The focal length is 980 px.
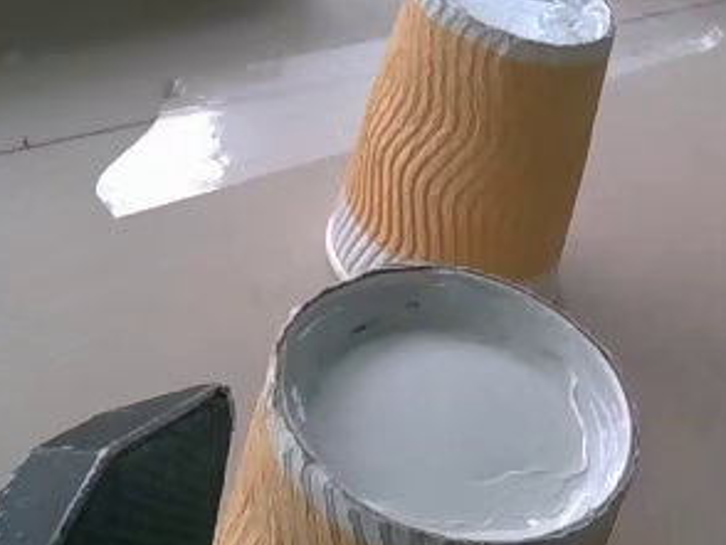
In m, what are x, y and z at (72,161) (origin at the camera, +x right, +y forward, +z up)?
(-0.082, 0.296, 0.031)

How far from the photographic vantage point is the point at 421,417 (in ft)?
0.416

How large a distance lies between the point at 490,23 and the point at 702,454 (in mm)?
121

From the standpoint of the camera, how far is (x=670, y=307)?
0.958 feet

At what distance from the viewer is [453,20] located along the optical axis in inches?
8.85

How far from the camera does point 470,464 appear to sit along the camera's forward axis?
121 millimetres

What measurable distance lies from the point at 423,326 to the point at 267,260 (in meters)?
0.139

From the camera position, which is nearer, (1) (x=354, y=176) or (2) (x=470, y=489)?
(2) (x=470, y=489)

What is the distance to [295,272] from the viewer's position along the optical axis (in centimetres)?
27.3

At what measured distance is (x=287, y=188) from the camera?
0.304 meters

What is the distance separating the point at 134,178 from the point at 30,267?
4.9 centimetres

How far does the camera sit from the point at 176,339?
0.246 m

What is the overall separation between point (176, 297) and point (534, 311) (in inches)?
5.30

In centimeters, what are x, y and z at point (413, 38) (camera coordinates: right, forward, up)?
(1.2, 23.5, 5.5)

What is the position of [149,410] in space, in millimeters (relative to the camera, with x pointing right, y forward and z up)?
(-19, 92, -13)

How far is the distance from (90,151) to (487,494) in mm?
215

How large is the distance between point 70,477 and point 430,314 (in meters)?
0.076

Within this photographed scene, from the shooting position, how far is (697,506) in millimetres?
230

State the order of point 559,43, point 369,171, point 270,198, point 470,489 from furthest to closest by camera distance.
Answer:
1. point 270,198
2. point 369,171
3. point 559,43
4. point 470,489

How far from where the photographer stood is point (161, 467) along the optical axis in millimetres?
84

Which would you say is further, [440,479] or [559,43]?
[559,43]

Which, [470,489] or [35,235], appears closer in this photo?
[470,489]

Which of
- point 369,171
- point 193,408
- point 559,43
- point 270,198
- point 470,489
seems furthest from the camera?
point 270,198
